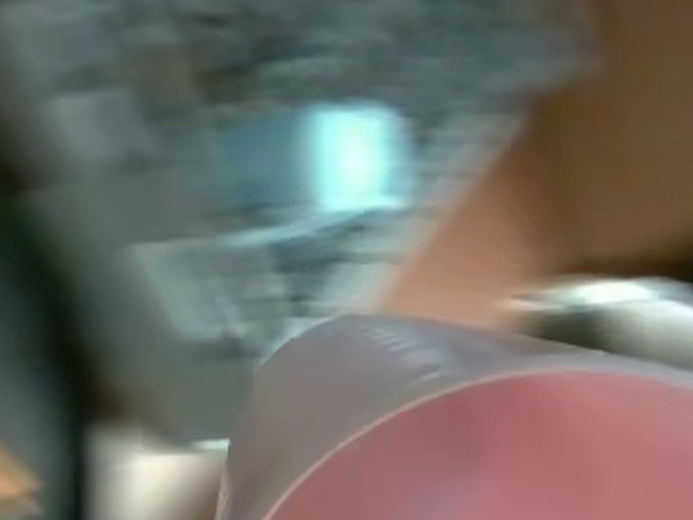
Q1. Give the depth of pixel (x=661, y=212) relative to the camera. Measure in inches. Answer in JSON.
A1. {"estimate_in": 34.4}

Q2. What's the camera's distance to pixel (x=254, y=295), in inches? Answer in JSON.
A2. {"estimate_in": 13.7}

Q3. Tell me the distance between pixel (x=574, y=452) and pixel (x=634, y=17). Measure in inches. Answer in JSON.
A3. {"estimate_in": 28.9}

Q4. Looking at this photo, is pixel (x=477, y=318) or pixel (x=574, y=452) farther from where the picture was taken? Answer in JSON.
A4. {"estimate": "pixel (x=477, y=318)"}

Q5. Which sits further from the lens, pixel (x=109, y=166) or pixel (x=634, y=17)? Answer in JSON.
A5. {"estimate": "pixel (x=634, y=17)"}

